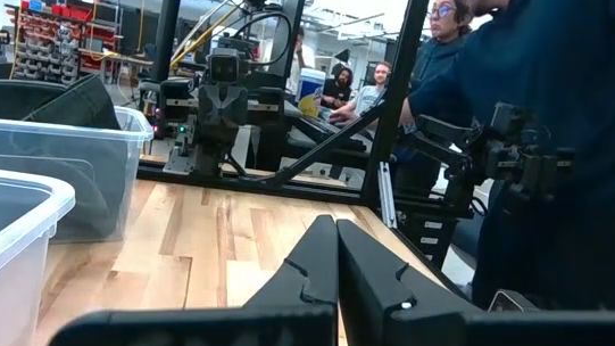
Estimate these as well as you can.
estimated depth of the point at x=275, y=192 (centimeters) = 74.5
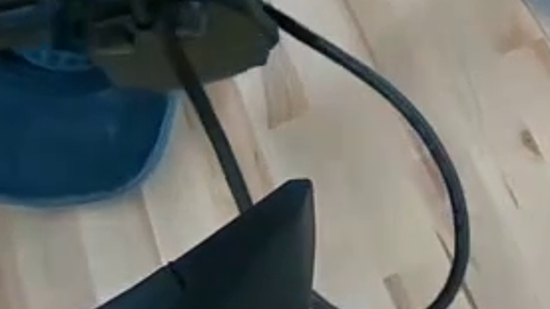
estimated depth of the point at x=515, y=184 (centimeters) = 42.0
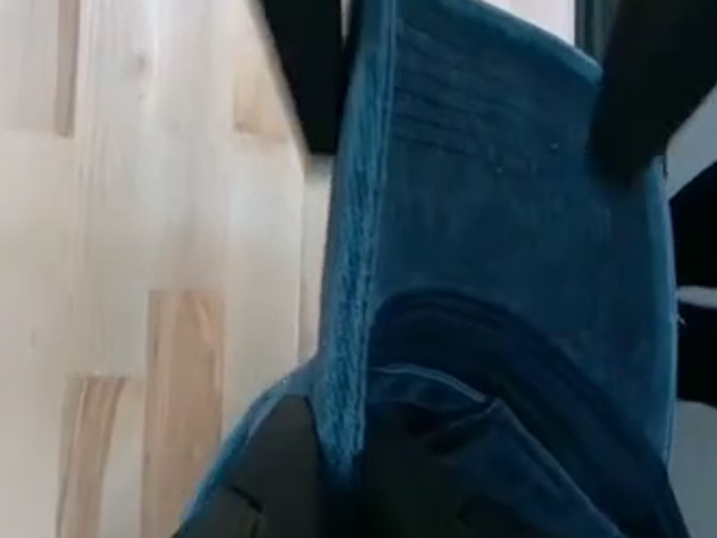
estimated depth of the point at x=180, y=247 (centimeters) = 39.5
